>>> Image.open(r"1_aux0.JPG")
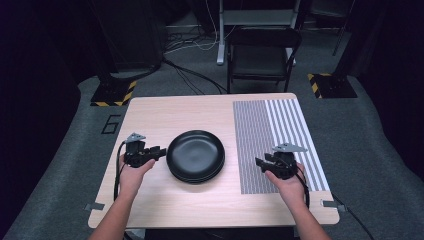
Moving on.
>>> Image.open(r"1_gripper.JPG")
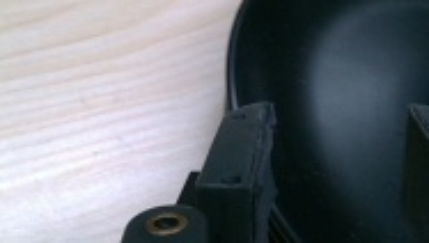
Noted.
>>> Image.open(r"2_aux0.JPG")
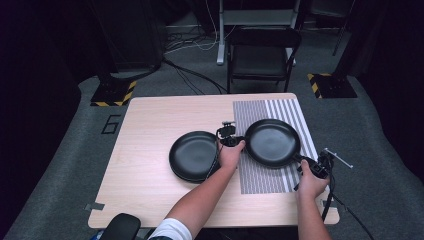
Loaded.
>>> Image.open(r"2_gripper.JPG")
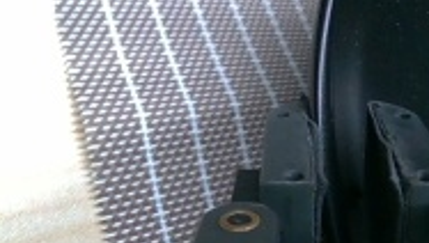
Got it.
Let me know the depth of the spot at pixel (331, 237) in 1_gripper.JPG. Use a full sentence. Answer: The camera sees the spot at pixel (331, 237) in 1_gripper.JPG at a depth of 0.179 m.
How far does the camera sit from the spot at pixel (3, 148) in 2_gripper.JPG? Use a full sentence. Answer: Along the camera's viewing axis, the spot at pixel (3, 148) in 2_gripper.JPG is 0.109 m out.
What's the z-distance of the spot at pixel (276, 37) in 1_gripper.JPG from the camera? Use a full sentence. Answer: By my estimate, the spot at pixel (276, 37) in 1_gripper.JPG is 0.210 m from the camera.
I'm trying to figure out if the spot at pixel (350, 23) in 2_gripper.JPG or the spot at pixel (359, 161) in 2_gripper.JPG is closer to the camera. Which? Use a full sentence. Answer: Out of the spot at pixel (350, 23) in 2_gripper.JPG and the spot at pixel (359, 161) in 2_gripper.JPG, closest to the camera is the spot at pixel (359, 161) in 2_gripper.JPG.
